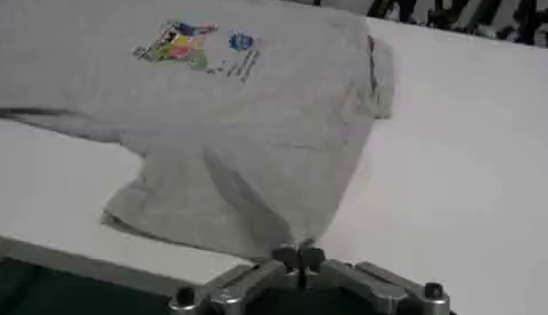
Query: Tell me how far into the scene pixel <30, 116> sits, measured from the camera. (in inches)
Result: 14.3 in
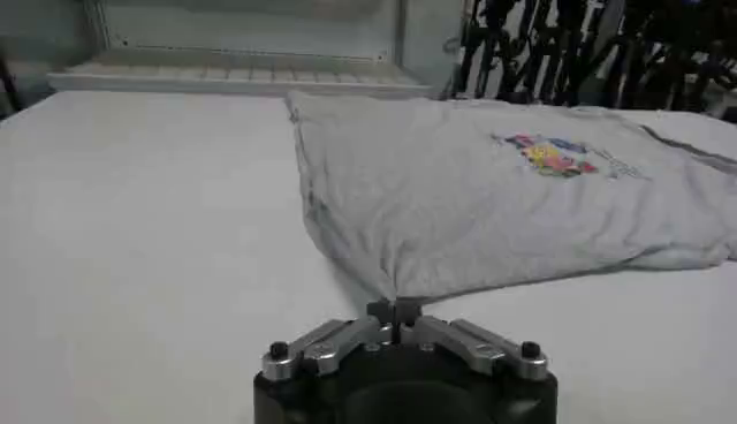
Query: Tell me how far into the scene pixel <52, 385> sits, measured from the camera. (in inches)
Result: 6.9 in
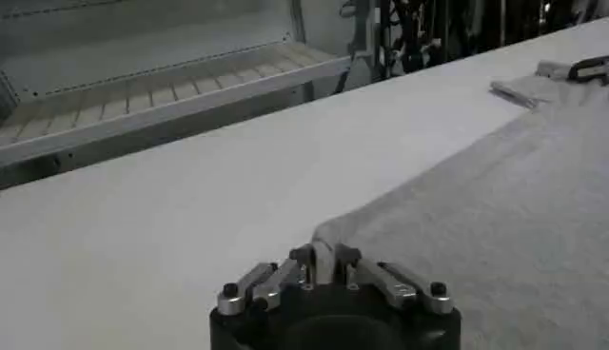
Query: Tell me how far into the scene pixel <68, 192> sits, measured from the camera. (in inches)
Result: 13.9 in
